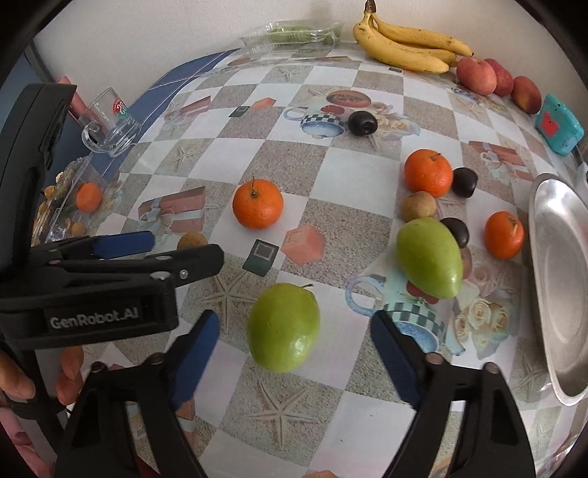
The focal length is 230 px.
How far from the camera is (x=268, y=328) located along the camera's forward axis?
105mm

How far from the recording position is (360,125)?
0.173 meters

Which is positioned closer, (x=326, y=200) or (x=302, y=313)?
(x=302, y=313)

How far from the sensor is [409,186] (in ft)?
0.486

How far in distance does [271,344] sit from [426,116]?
0.866ft

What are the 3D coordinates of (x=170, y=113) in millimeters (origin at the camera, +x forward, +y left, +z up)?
(283, 204, 234)

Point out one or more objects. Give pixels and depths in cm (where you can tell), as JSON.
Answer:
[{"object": "green apple", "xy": [283, 327], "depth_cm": 10.5}, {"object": "turquoise box", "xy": [558, 127]}, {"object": "clear punnet", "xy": [294, 33]}, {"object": "metal tray", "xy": [558, 279]}, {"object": "glass mug", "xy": [110, 127]}, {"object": "clear plastic box", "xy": [59, 205]}]

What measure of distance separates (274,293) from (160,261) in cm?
5.9

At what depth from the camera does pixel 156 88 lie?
1.278 ft

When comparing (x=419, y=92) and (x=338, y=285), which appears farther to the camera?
(x=419, y=92)

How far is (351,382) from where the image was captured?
0.118 m

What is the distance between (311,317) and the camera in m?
0.113

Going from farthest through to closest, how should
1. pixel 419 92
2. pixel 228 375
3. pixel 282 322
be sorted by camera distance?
pixel 419 92
pixel 228 375
pixel 282 322

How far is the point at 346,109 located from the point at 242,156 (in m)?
0.125

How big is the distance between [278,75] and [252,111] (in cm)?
9.8

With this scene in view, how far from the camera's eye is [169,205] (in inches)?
7.76

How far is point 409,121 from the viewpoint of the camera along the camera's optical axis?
0.607 feet

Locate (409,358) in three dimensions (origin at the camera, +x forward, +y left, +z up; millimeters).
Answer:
(70, -44, -40)
